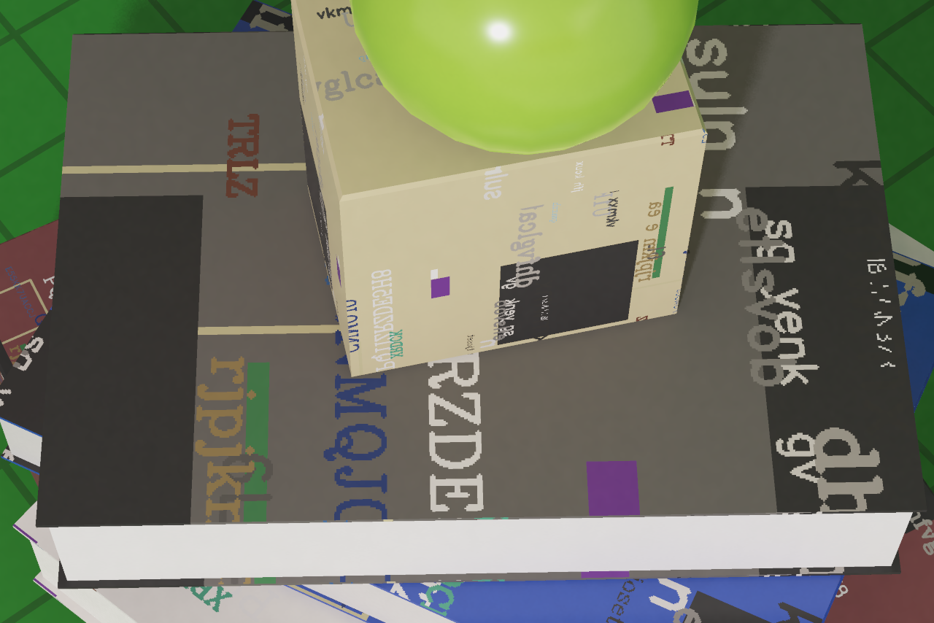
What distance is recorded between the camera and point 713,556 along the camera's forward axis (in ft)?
1.631

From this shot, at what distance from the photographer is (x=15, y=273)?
1.982 feet

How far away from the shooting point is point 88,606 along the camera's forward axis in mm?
552

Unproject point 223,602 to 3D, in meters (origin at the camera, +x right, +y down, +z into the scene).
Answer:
(-0.054, 0.065, 0.525)

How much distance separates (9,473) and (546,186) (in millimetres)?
269

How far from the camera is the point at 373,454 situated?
48.1cm

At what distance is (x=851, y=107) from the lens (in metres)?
0.526

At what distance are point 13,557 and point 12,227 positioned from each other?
10.8 cm

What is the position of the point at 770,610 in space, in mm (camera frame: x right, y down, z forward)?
(64, 64, 500)

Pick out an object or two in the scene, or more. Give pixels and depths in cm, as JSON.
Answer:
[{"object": "box", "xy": [482, 217], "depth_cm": 44.7}]

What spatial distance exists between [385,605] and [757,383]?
0.095 meters

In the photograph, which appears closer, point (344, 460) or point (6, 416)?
point (344, 460)

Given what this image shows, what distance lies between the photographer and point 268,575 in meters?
0.501

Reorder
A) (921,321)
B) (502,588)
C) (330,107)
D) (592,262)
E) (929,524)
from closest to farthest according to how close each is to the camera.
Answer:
(330,107)
(592,262)
(502,588)
(921,321)
(929,524)

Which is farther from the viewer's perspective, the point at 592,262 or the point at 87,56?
the point at 87,56

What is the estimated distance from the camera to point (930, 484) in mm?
660

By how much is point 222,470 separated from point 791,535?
0.389 feet

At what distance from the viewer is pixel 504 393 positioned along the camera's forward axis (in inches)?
19.24
